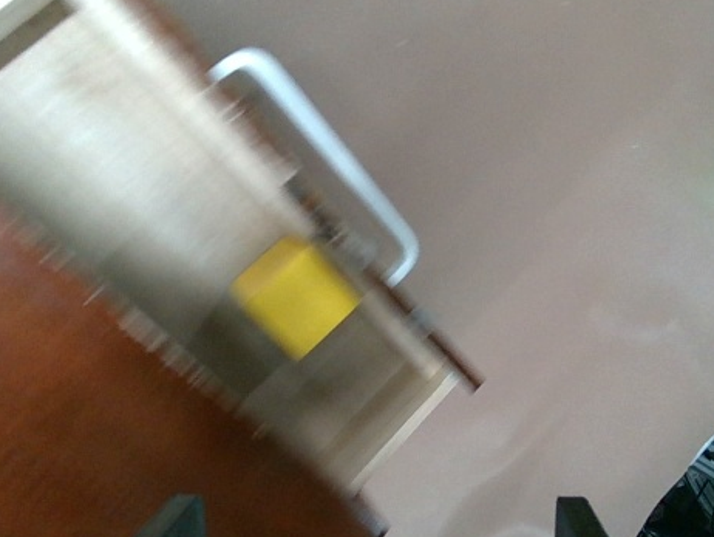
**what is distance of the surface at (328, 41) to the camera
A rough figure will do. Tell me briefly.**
Maybe 49 cm.

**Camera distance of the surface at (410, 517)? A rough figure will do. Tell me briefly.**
Close to 63 cm.

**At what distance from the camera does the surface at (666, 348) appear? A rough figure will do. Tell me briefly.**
Roughly 71 cm.

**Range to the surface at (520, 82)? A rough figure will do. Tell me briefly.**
Roughly 56 cm.

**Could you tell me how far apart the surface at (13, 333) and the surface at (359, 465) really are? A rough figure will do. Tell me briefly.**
Roughly 22 cm in a straight line.

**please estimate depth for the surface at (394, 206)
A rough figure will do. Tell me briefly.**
55 cm from the camera.

